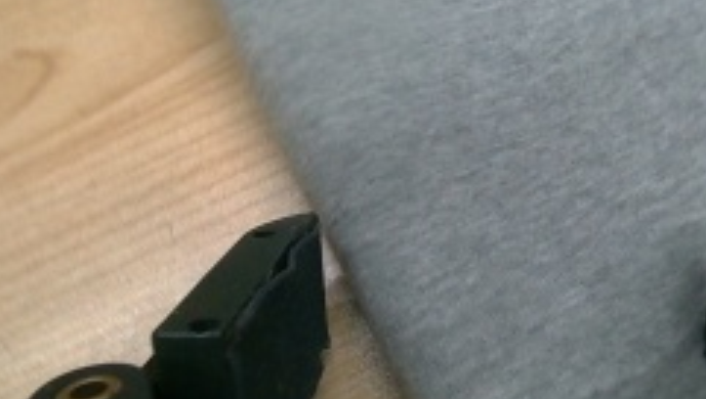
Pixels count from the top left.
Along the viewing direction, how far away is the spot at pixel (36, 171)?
0.127 m

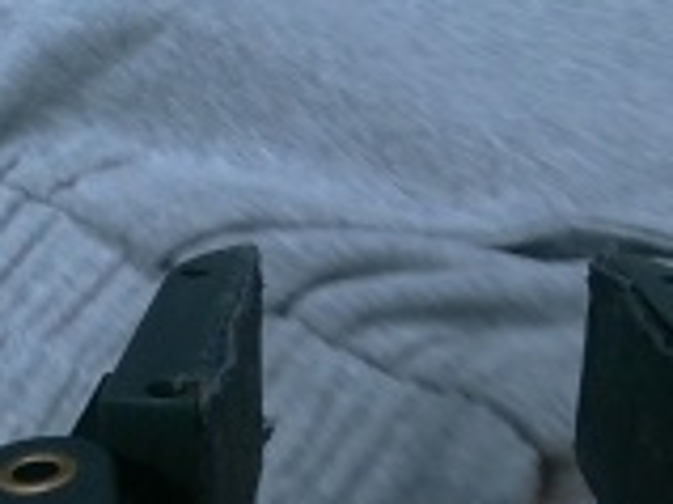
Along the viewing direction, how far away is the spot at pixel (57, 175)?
0.175 m

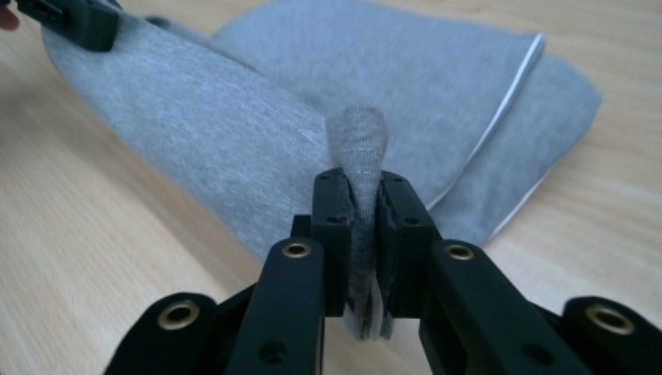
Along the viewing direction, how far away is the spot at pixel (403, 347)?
0.135 m

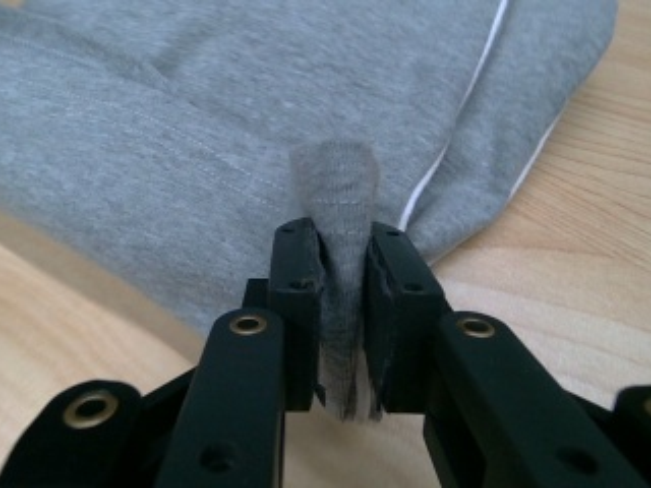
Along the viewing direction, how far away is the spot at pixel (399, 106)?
0.160 m

